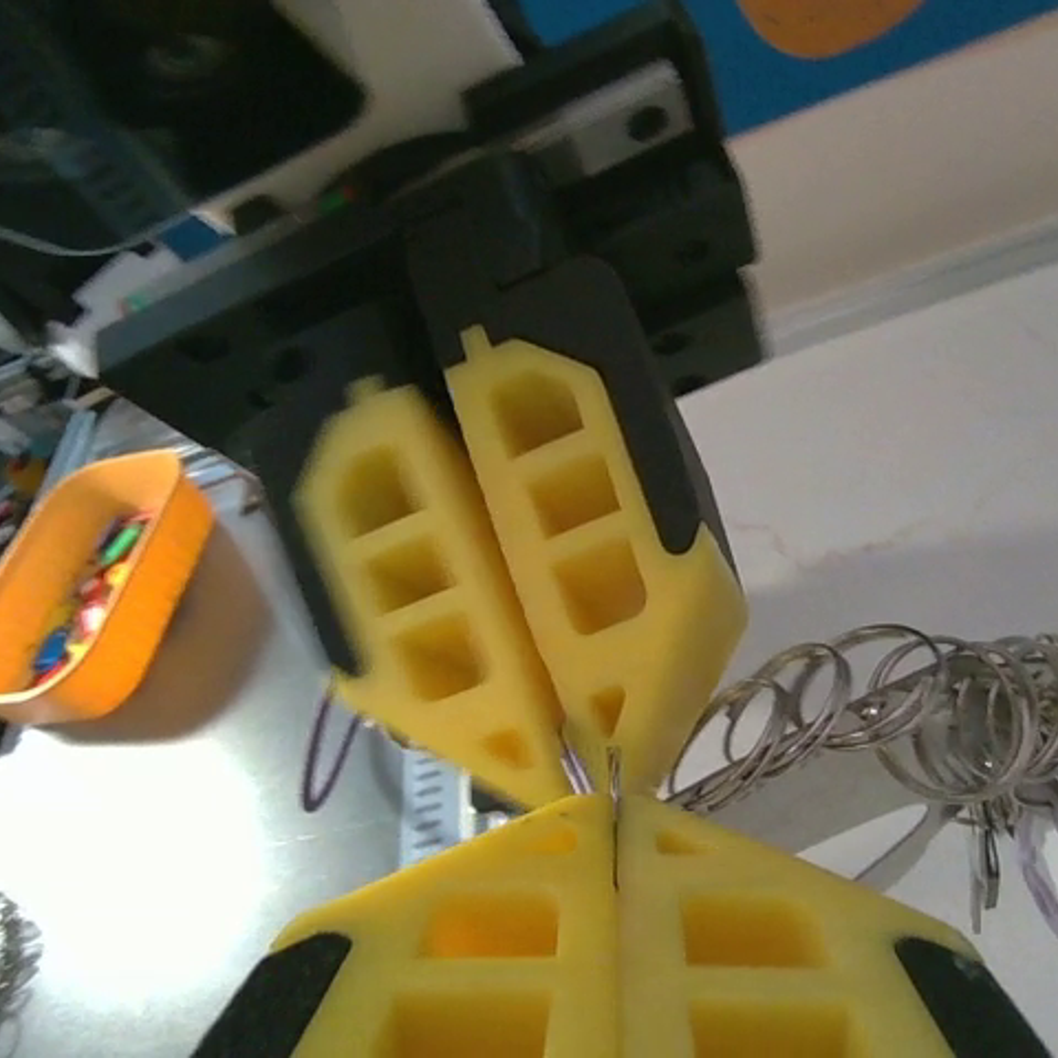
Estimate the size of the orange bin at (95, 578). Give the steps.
True size ~ 24.3 cm
Opposite edges: (8, 718), (173, 455)
Size in pixels = sqrt((173 - 8)**2 + (718 - 455)**2) = 310 px
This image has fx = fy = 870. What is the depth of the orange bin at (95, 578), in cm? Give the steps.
Distance = focal length * true size / size in pixels = 870 * 24.3 / 310 = 68.2 cm
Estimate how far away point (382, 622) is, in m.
0.11
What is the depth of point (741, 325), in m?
0.15
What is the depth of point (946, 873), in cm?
41.6
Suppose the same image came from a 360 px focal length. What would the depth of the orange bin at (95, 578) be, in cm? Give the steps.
Distance = focal length * true size / size in pixels = 360 * 24.3 / 310 = 28.2 cm
